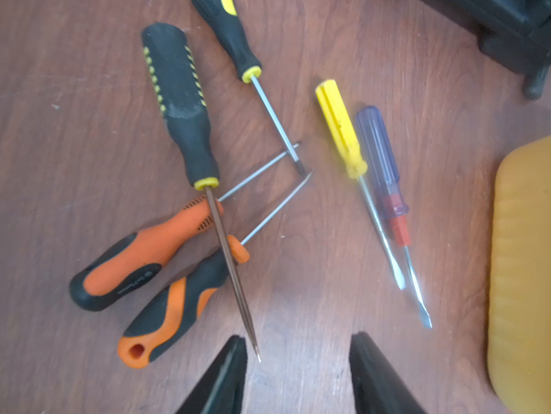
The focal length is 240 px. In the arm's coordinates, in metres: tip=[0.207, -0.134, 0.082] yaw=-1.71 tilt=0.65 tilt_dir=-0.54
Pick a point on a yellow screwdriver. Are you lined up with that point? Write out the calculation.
Yellow screwdriver: at (338, 127)
Spot straight below the gripper: (270, 296)
Error right in the image: about 0.045 m
Error up in the image: about 0.110 m
Image right, in the arm's axes = (cos(yaw), sin(yaw)) = (cos(-1.71), sin(-1.71)) = (-0.139, -0.990)
Image up, in the arm's axes = (-sin(yaw), cos(yaw)) = (0.990, -0.139)
Move = error right * image right + error up * image up = 0.045 * (-0.139, -0.990) + 0.110 * (0.990, -0.139) = (0.103, -0.060) m
Target = tip + move = (0.207, -0.134) + (0.103, -0.060) = (0.310, -0.194) m
Distance to move = sqrt(0.103^2 + (-0.060)^2) = 0.119 m
Lined up (within 0.02 m)? 0.119 >= 0.02, so no
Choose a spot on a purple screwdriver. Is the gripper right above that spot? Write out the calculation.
Purple screwdriver: at (379, 151)
Spot straight below the gripper: (270, 296)
Error right in the image: about 0.077 m
Error up in the image: about 0.097 m
Image right, in the arm's axes = (cos(yaw), sin(yaw)) = (cos(-1.71), sin(-1.71)) = (-0.139, -0.990)
Image up, in the arm's axes = (-sin(yaw), cos(yaw)) = (0.990, -0.139)
Move = error right * image right + error up * image up = 0.077 * (-0.139, -0.990) + 0.097 * (0.990, -0.139) = (0.085, -0.090) m
Target = tip + move = (0.207, -0.134) + (0.085, -0.090) = (0.292, -0.224) m
Distance to move = sqrt(0.085^2 + (-0.090)^2) = 0.124 m
Lined up (within 0.02 m)? 0.124 >= 0.02, so no
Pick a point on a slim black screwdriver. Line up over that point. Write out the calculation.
Slim black screwdriver: at (230, 35)
Spot straight below the gripper: (270, 296)
Error right in the image: about -0.031 m
Error up in the image: about 0.158 m
Image right, in the arm's axes = (cos(yaw), sin(yaw)) = (cos(-1.71), sin(-1.71)) = (-0.139, -0.990)
Image up, in the arm's axes = (-sin(yaw), cos(yaw)) = (0.990, -0.139)
Move = error right * image right + error up * image up = -0.031 * (-0.139, -0.990) + 0.158 * (0.990, -0.139) = (0.161, 0.009) m
Target = tip + move = (0.207, -0.134) + (0.161, 0.009) = (0.368, -0.125) m
Distance to move = sqrt(0.161^2 + 0.009^2) = 0.161 m
Lined up before the move (within 0.02 m)? 0.161 >= 0.02, so no
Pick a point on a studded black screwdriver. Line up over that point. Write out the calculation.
Studded black screwdriver: at (179, 101)
Spot straight below the gripper: (270, 296)
Error right in the image: about -0.056 m
Error up in the image: about 0.107 m
Image right, in the arm's axes = (cos(yaw), sin(yaw)) = (cos(-1.71), sin(-1.71)) = (-0.139, -0.990)
Image up, in the arm's axes = (-sin(yaw), cos(yaw)) = (0.990, -0.139)
Move = error right * image right + error up * image up = -0.056 * (-0.139, -0.990) + 0.107 * (0.990, -0.139) = (0.114, 0.041) m
Target = tip + move = (0.207, -0.134) + (0.114, 0.041) = (0.321, -0.093) m
Distance to move = sqrt(0.114^2 + 0.041^2) = 0.121 m
Lined up before the move (within 0.02 m)? 0.121 >= 0.02, so no
